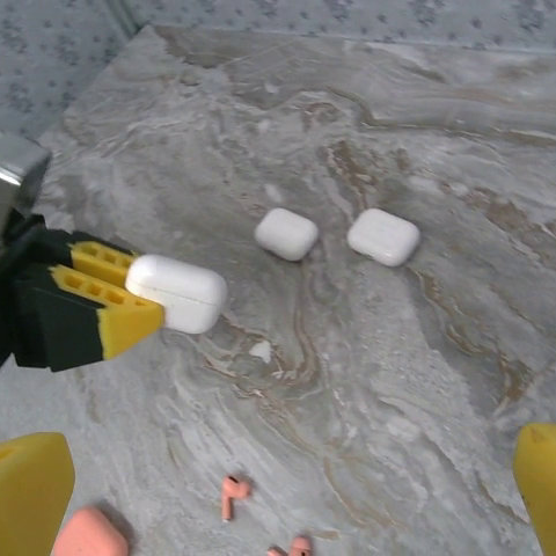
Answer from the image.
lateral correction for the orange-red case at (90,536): left
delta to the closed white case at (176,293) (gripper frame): 2.6 in left / 2.1 in down / 6.5 in forward
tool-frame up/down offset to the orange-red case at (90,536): 9.9 in down
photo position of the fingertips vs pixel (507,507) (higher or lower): higher
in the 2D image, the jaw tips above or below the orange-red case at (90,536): above
